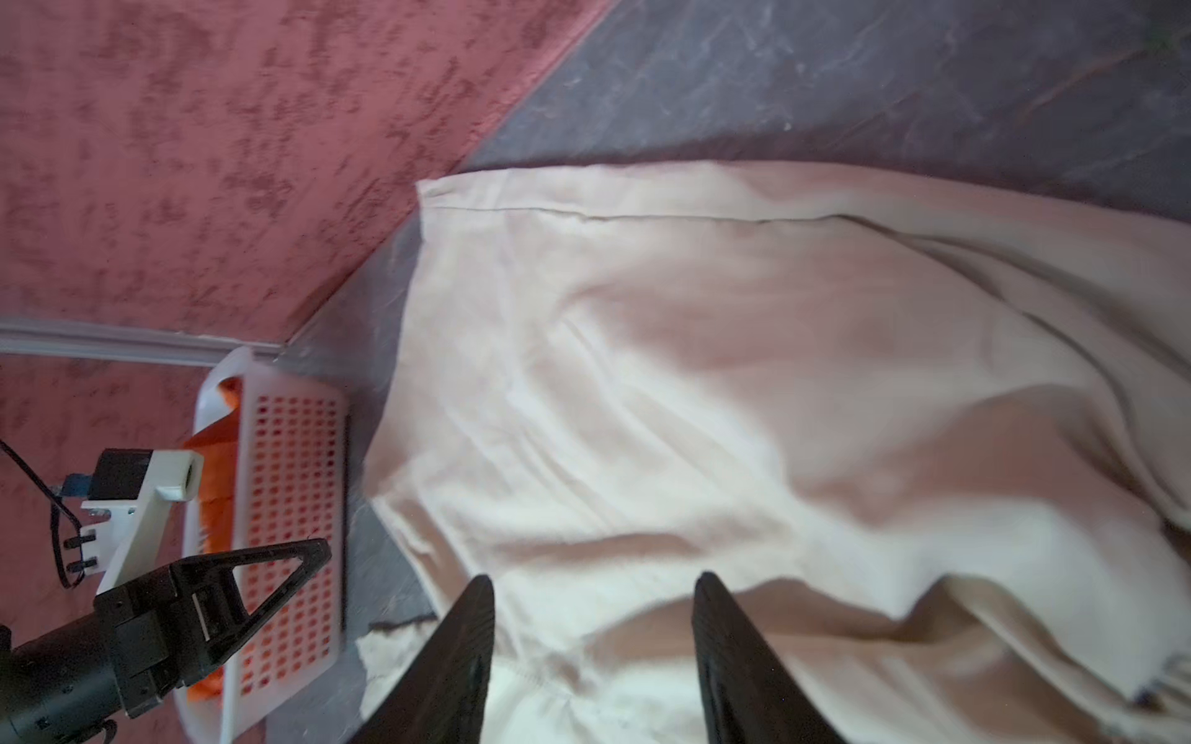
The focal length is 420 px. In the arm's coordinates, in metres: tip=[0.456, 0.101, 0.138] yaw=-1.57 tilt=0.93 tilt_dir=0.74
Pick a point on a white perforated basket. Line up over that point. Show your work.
White perforated basket: at (290, 482)
Going straight down, the gripper lands at: (769, 518)
Error right in the picture ≈ -0.445 m
Error up in the picture ≈ -0.008 m (measured in the arm's xy plane; from this camera angle, the point appears above the landing spot)
Picture right, in the arm's axes = (cos(yaw), sin(yaw)) = (cos(-1.57), sin(-1.57)) = (0.001, -1.000)
Picture up, in the arm's axes = (-sin(yaw), cos(yaw)) = (1.000, 0.001)
Move = error right × picture right + error up × picture up = -0.445 × (0.001, -1.000) + (-0.008) × (1.000, 0.001) = (-0.008, 0.445) m
Target = tip + move = (0.456, 0.101) + (-0.008, 0.445) = (0.448, 0.546) m
Length of the move = √((-0.008)² + 0.445²) = 0.445 m
Already lined up (within 0.02 m)? 0.445 ≥ 0.02, so no
